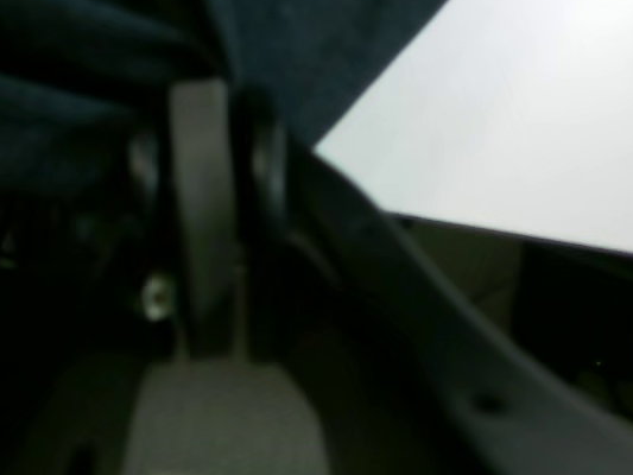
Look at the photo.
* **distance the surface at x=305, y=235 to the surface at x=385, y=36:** 6.5 centimetres
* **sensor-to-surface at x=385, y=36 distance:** 13.3 centimetres
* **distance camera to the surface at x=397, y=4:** 13.3 centimetres
